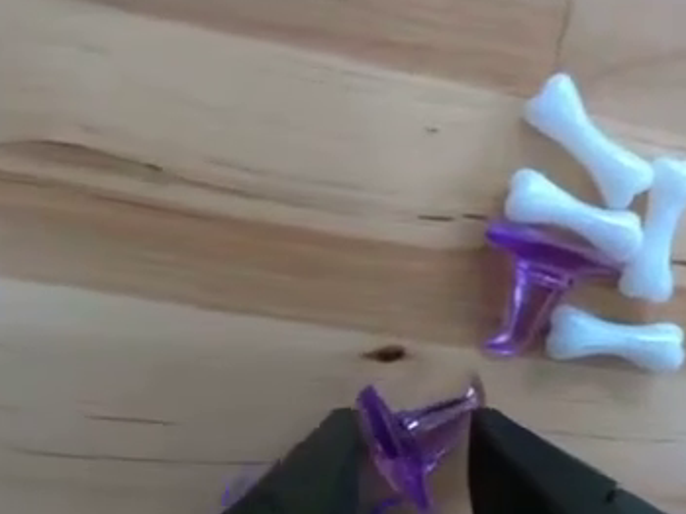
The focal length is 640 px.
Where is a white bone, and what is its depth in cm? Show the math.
Position in the image: (557, 116)
Edge pixels: (542, 91), (636, 193)
Apparent size = sqrt((636 - 542)^2 + (193 - 91)^2) = 139 px
Actual size ≈ 2.5 cm
Distance from the camera = focal length * actual size / apparent size = 640 * 2.5 / 139 = 11.5 cm
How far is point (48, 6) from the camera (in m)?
0.097
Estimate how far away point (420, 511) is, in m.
0.115
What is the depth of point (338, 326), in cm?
10.9
